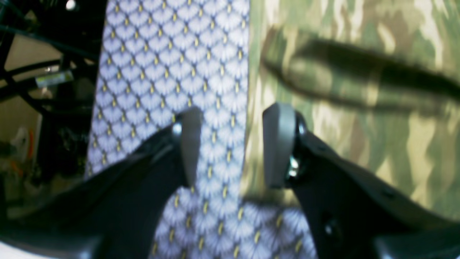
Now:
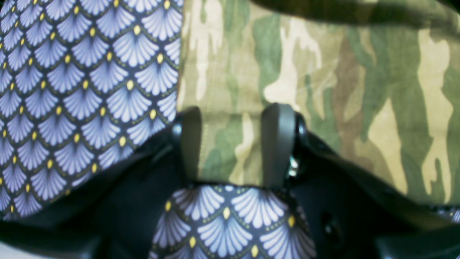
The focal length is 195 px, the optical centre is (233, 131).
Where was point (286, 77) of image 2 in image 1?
hidden
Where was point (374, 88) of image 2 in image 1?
[379, 160]
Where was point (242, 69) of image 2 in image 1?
hidden
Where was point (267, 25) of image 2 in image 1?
[309, 115]
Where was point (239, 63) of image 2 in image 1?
hidden
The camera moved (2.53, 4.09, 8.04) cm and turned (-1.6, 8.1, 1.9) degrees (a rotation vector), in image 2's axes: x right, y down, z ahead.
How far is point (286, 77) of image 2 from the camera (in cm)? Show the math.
Match in image 1: hidden, so can't triangulate
Depth by eye ≈ 11.5 cm
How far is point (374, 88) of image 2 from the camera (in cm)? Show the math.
Match in image 1: (379, 160)
Lens distortion: small
Without the rotation = (379, 160) rotated by (1.6, -8.1, -1.9) degrees = (340, 148)
Shift in y = 148 − 88 = 60 px
Pixels from centre = 148 − 131 = 17 px
Depth = (focal length × move down − pixels from centre × move ahead) / shift = (195 × 4.09 − 17 × 8.04) / 60 = (797.55 − 136.68) / 60 = 660.87 / 60 = 11.0 cm
